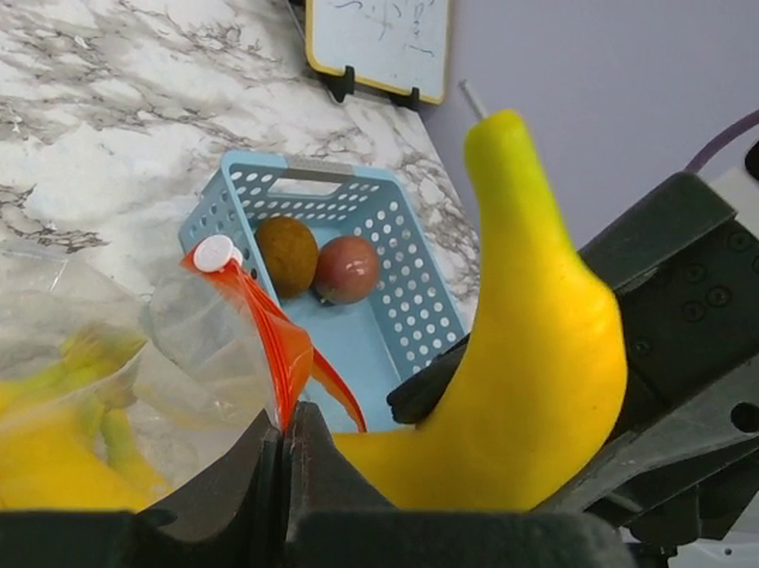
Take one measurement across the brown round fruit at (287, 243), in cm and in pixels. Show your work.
Actual size ≈ 6.5 cm
Edges: (276, 215), (305, 290)
Size in pixels = √((305 − 276)² + (290 − 215)²) = 80 px
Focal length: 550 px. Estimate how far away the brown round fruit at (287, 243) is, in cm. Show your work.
Distance = focal length × actual size ÷ size in pixels = 550 × 6.5 ÷ 80 = 44.7 cm
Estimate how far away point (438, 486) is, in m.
0.133
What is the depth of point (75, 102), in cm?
41.2
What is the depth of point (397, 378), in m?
0.533
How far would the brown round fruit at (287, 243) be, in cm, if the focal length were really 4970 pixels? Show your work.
Distance = focal length × actual size ÷ size in pixels = 4970 × 6.5 ÷ 80 = 403.8 cm
